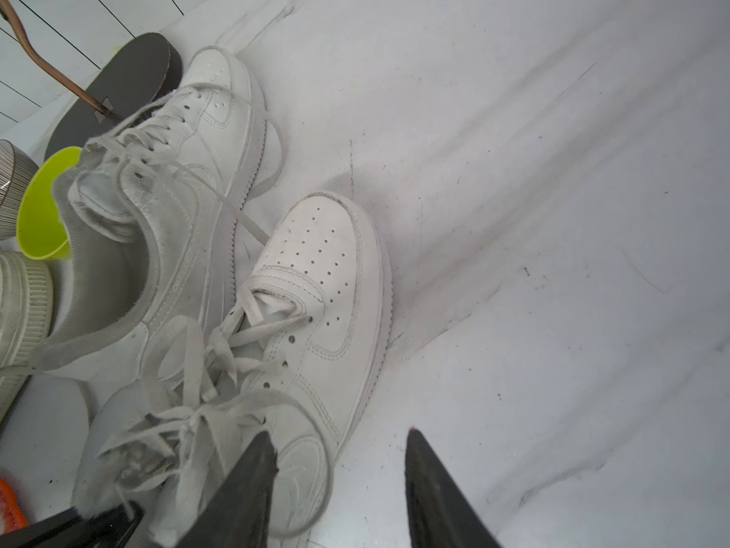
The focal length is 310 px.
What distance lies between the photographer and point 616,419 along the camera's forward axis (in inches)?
7.20

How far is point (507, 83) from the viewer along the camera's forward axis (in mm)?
246

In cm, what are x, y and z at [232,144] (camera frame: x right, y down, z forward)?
(-11.3, -10.1, 24.8)

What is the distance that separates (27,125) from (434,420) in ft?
2.268

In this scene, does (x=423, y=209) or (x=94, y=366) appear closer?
(x=94, y=366)

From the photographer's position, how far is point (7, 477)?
10.80 inches

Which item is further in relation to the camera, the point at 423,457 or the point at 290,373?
the point at 290,373

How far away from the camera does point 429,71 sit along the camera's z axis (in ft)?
0.875

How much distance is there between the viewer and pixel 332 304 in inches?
7.26

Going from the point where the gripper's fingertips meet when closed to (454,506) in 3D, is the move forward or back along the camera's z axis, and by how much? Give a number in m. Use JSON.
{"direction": "back", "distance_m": 0.027}

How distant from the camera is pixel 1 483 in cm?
27.1

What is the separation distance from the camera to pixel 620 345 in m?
0.191

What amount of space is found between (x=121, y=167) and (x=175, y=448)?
0.499 feet

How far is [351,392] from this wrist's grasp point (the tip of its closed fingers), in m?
0.086

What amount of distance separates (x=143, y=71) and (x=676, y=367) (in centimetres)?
53.7

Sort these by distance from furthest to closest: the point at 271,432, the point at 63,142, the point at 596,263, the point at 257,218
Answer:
the point at 63,142 → the point at 257,218 → the point at 596,263 → the point at 271,432

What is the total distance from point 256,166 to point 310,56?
12.2 cm

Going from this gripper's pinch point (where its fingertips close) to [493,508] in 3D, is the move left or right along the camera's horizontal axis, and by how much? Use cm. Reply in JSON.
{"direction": "right", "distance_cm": 8.2}

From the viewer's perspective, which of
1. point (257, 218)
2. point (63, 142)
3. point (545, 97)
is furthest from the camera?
point (63, 142)

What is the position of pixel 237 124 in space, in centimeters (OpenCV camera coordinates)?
(-11.0, -11.9, 25.4)

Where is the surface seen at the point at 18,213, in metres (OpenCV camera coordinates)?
(-0.365, -0.060, 0.289)

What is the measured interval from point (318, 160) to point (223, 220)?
0.097 metres

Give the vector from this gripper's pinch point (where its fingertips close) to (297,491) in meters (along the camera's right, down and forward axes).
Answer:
(-0.026, 0.050, 0.055)

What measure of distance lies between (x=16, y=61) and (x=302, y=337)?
1.826 ft

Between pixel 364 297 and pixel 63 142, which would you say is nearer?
pixel 364 297

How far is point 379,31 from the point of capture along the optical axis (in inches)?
11.45

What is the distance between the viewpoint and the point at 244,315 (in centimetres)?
17.5
